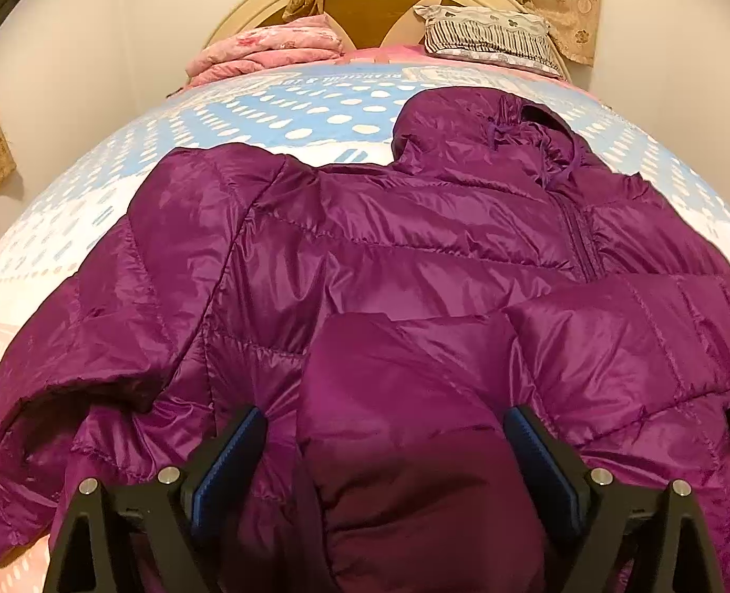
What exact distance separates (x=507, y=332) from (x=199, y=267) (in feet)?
0.42

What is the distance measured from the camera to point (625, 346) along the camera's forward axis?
0.335 feet

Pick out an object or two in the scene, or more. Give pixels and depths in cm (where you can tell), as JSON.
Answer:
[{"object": "bedspread", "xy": [301, 108], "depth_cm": 40.2}, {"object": "folded pink blanket", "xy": [270, 56], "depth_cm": 85.7}, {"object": "striped pillow", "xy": [485, 35]}, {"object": "purple hooded puffer jacket", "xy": [433, 250], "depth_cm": 14.7}]

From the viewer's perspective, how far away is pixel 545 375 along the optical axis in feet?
0.36

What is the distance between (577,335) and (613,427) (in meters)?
0.04

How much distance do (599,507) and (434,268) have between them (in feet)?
0.36

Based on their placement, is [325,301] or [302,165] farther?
[302,165]

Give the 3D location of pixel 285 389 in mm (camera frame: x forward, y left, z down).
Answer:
(119, 31, 36)

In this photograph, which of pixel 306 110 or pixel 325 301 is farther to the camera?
pixel 306 110

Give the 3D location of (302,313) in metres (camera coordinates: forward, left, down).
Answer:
(0.125, 0.024, 0.006)

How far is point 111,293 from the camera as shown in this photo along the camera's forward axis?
12.0 cm

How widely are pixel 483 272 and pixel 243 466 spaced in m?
0.12

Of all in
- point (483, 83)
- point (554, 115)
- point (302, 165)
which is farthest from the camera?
point (483, 83)

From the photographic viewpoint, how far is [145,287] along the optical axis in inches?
4.87

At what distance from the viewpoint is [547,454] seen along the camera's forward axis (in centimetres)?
6.9

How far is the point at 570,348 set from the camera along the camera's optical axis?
0.11 m

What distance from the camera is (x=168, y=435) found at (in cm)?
10.1

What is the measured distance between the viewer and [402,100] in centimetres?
41.5
